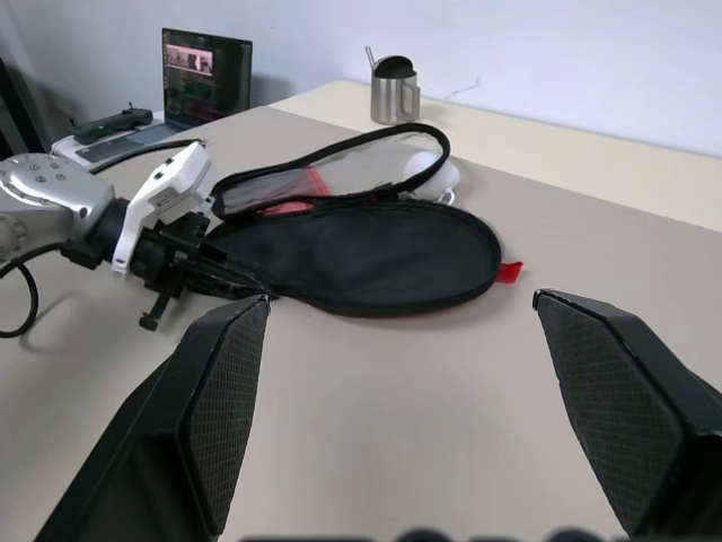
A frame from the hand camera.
Prompt: What's the camera's distance to the spot at pixel (x=79, y=140)? [mm] Roughly is fine. Use a full sentence.
Response: From the viewpoint of this photo, the spot at pixel (x=79, y=140) is 1035 millimetres away.

Prompt: the depth at the spot at pixel (x=661, y=366)? [mm] Roughly is fine. Use a full sentence.
Response: The depth at the spot at pixel (x=661, y=366) is 67 millimetres.

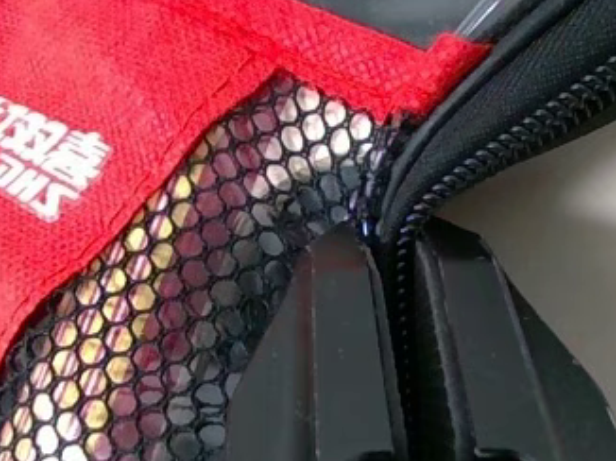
Prompt: What's the camera's distance to the spot at pixel (x=303, y=439)? [mm] Roughly is fine. Use a full sentence.
Response: From the viewpoint of this photo, the spot at pixel (x=303, y=439) is 62 millimetres away.

Prompt: the depth at the spot at pixel (x=31, y=40)? [mm] Roughly is fine. Use a full sentence.
Response: The depth at the spot at pixel (x=31, y=40) is 133 millimetres.

